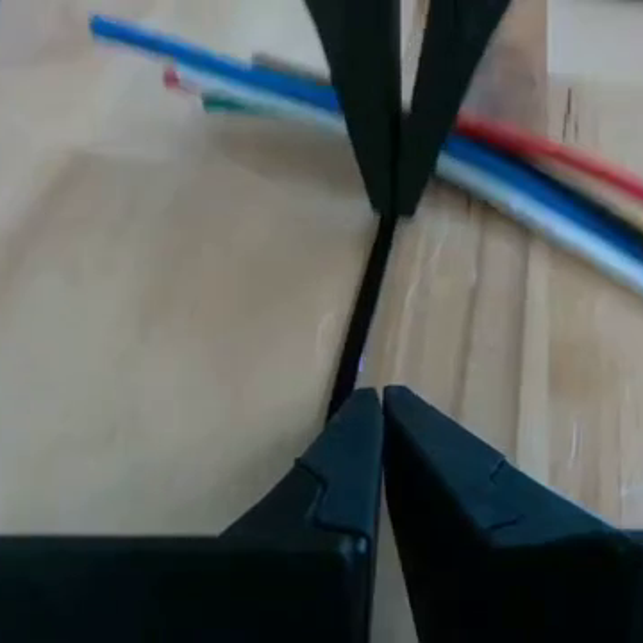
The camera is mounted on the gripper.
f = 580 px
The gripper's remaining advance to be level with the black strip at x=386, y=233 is 0.057 metres.
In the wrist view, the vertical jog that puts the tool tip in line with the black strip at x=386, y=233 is 0.023 metres up.
